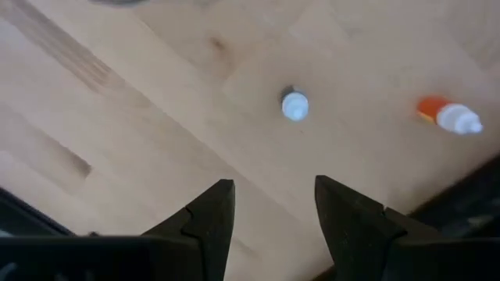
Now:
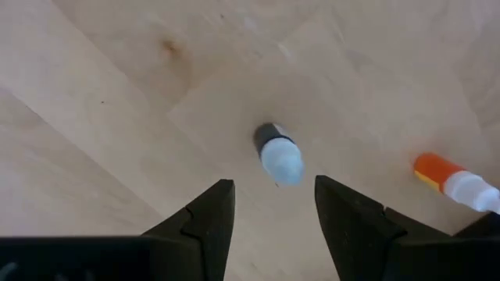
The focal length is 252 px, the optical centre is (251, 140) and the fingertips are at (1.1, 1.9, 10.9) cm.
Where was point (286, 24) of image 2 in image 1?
[292, 14]
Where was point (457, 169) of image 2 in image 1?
[447, 103]
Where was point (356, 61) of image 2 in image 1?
[351, 31]
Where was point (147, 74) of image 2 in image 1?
[204, 63]
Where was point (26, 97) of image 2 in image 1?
[139, 86]
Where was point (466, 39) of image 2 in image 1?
out of view
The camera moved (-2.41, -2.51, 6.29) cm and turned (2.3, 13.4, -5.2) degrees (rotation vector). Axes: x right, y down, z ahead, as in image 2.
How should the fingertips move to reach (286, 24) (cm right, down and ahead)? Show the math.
Match in image 1: (292, 14)
Lens distortion: small
Corrected for the turn = (292, 14) rotated by (-2.3, -13.4, 5.2) degrees = (243, 30)
Parallax in x = 243 − 286 = -43 px
Pixels from centre = 243 − 251 = -8 px
Depth = (focal length × move right − pixels from centre × move ahead) / parallax = (252 × (-2.41) − (-8) × 6.29) / (-43) = (-607.32 − (-50.32)) / (-43) = -557 / (-43) = 13.0 cm
Right of the camera = (x − centre x) × depth / focal length = (286 − 251) × 13.0 / 252 = 1.8 cm
Down from the camera = (y − centre y) × depth / focal length = (24 − 140) × 13.0 / 252 = -6.0 cm
From the fingertips = (right, down, depth) − fingertips = (1.8, -6.0, 13.0) − (1.1, 1.9, 10.9) = (0.7, -7.9, 2.1) cm
Between the fingers? no
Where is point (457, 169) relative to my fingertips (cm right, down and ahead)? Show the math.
Match in image 1: (447, 103)
Lens distortion: small
Corrected for the turn = (447, 103) rotated by (-2.3, -13.4, 5.2) degrees = (367, 131)
Parallax in x = 367 − 457 = -90 px
Pixels from centre = 367 − 251 = 116 px
Depth = (focal length × move right − pixels from centre × move ahead) / parallax = (252 × (-2.41) − 116 × 6.29) / (-90) = (-607.32 − 729.64) / (-90) = -1336.96 / (-90) = 14.9 cm
Right of the camera = (x − centre x) × depth / focal length = (457 − 251) × 14.9 / 252 = 12.2 cm
Down from the camera = (y − centre y) × depth / focal length = (169 − 140) × 14.9 / 252 = 1.7 cm
From the fingertips = (right, down, depth) − fingertips = (12.2, 1.7, 14.9) − (1.1, 1.9, 10.9) = (11.1, -0.2, 4.0) cm
Between the fingers? no
